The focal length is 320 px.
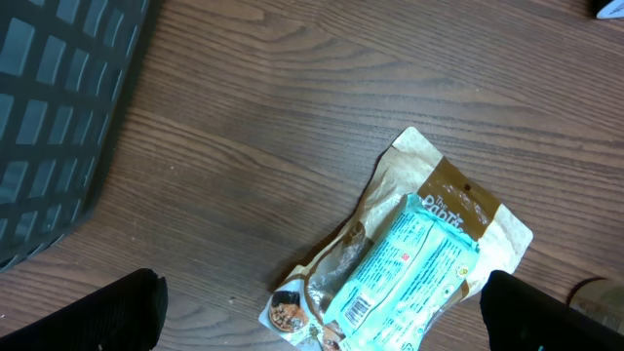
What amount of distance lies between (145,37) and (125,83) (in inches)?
1.91

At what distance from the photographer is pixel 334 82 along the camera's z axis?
0.967 feet

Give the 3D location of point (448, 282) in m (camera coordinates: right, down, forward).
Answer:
(0.107, 0.084, 0.250)

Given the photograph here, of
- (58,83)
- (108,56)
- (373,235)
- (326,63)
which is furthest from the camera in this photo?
(326,63)

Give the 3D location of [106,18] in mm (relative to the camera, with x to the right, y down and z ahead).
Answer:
(-137, -105, 207)

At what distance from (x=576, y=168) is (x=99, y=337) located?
383 mm

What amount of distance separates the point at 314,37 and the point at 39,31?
200 millimetres

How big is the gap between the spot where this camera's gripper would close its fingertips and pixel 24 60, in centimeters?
18.4

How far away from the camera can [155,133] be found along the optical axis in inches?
11.64

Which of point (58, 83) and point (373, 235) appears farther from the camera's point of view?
point (373, 235)

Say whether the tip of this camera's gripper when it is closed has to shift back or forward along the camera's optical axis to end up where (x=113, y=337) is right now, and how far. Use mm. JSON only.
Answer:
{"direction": "back", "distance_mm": 19}

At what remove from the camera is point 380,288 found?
253 millimetres

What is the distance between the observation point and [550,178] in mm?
302

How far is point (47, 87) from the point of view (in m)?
0.180

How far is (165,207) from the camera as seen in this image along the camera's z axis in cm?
30.0

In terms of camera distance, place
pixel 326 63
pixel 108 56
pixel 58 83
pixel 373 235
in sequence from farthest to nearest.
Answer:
pixel 326 63
pixel 373 235
pixel 108 56
pixel 58 83

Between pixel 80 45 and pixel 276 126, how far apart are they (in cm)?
15.4

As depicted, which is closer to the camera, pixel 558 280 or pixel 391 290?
pixel 391 290

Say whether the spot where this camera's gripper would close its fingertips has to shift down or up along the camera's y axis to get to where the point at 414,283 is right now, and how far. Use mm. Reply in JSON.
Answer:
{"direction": "down", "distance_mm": 51}

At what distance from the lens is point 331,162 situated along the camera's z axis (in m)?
0.299

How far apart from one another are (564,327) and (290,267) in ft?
0.846

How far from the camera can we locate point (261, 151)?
29.8 centimetres

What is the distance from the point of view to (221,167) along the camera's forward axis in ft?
0.979

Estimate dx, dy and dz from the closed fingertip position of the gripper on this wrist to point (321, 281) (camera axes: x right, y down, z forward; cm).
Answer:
(0.8, 6.0, 18.6)

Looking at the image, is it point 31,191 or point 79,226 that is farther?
point 79,226

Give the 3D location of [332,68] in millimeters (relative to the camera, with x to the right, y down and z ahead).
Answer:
(18, -100, 294)

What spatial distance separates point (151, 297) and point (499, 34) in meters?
0.344
